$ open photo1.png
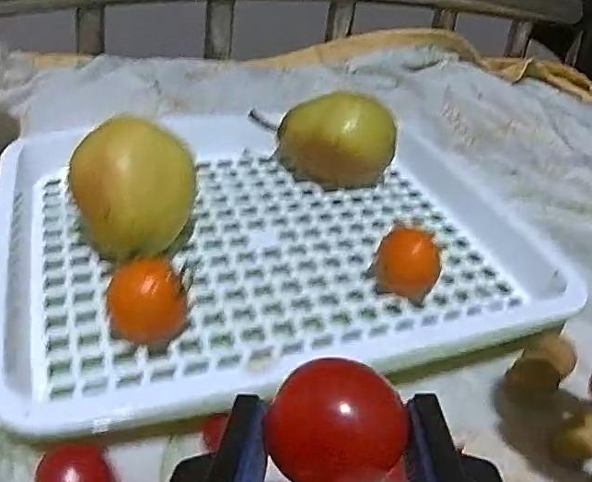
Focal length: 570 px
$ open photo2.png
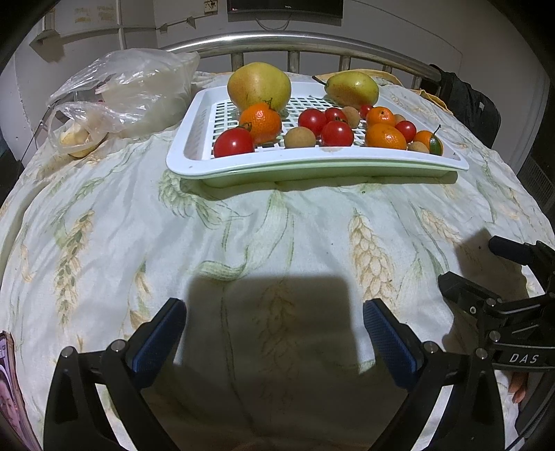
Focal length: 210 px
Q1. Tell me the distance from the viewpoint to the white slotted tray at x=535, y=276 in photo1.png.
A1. 324 millimetres

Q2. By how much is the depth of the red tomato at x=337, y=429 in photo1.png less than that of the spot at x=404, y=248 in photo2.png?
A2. 25 millimetres

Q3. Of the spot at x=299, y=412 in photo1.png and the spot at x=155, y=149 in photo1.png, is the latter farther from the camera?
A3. yep

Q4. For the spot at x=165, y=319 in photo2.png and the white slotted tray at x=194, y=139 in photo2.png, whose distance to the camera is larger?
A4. the white slotted tray at x=194, y=139 in photo2.png

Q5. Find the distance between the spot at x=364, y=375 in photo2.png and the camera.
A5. 82 millimetres

